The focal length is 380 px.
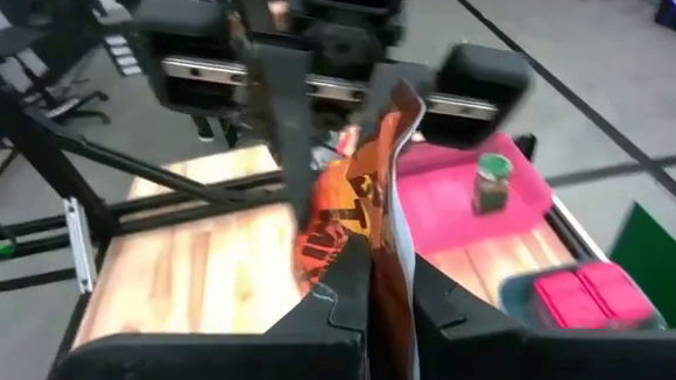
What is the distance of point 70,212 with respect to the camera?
0.620 m

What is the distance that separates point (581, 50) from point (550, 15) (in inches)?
25.74

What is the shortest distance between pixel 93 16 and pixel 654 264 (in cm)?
189.3

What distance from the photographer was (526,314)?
0.452 m

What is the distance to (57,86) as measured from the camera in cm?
291.0

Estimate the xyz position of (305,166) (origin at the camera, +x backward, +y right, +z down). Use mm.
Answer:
(-156, -13, -10)

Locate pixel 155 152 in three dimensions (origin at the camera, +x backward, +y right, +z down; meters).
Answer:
(-2.243, -1.073, -0.223)

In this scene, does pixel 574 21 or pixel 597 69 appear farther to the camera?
pixel 574 21

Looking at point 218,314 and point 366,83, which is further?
point 218,314

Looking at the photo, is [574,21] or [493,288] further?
[574,21]

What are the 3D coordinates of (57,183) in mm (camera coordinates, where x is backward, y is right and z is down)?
(-597, -440, -10)

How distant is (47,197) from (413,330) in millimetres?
2714

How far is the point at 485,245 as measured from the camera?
0.567 m

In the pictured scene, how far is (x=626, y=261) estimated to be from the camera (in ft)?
2.474

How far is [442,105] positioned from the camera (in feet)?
0.638

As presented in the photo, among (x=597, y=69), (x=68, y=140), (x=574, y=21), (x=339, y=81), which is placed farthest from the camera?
(x=574, y=21)

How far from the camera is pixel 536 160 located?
1870mm

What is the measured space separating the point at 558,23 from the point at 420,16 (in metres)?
1.101

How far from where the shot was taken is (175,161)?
7.018 feet

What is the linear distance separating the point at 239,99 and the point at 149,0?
0.061 meters

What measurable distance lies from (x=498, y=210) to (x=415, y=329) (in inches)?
21.31

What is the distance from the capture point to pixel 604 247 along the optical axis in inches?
57.98

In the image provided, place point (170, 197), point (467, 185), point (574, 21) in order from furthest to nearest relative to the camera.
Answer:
point (574, 21) > point (170, 197) > point (467, 185)
